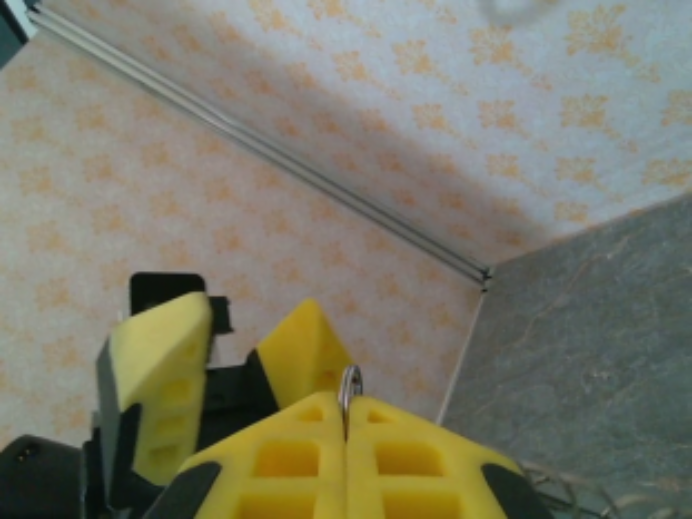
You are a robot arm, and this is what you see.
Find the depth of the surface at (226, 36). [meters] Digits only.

0.600

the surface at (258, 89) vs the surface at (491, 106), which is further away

surface at (258, 89)

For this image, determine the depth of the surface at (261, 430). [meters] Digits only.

0.073

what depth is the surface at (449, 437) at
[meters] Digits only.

0.071

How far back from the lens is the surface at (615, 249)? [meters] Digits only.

0.536

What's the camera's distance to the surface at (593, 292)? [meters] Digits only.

0.534

